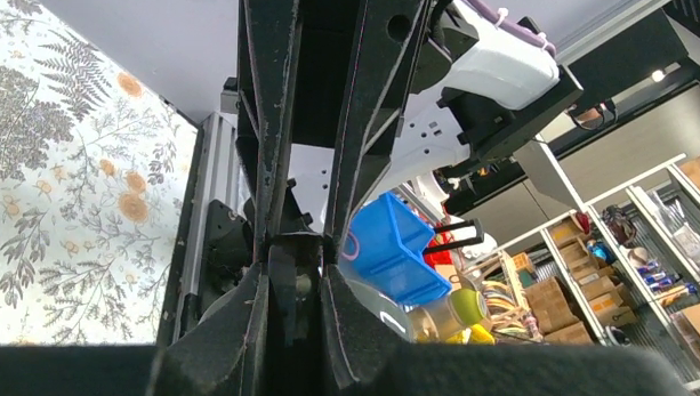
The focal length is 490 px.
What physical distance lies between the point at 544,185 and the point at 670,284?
10.332 ft

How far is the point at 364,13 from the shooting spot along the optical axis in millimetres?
157

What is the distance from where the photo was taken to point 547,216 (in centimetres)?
444.6

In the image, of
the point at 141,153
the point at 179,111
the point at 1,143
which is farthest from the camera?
the point at 179,111

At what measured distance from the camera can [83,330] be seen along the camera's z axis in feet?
1.370

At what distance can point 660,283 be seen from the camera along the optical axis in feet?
12.226

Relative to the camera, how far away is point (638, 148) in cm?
421.4

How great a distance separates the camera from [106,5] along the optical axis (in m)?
0.685

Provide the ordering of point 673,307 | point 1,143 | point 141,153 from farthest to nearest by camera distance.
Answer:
point 673,307 → point 141,153 → point 1,143

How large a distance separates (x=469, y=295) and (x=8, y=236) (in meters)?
0.731

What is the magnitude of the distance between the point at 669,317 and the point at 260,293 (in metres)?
4.130

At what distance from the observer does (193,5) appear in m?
0.707

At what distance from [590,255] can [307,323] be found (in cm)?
447.2

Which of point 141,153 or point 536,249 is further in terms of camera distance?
point 536,249

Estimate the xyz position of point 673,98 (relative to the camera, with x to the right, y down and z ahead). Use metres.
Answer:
(2.627, -0.811, 4.240)

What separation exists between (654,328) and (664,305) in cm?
17.3

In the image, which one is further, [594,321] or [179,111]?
[594,321]

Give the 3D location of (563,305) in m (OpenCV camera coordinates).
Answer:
(1.664, 0.844, 3.989)

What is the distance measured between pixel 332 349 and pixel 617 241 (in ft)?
14.866

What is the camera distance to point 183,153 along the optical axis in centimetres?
69.1

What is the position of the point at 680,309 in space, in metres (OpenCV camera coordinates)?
(2.256, 0.771, 3.548)

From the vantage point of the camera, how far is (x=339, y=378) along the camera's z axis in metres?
0.062

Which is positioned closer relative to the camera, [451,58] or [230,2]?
[451,58]
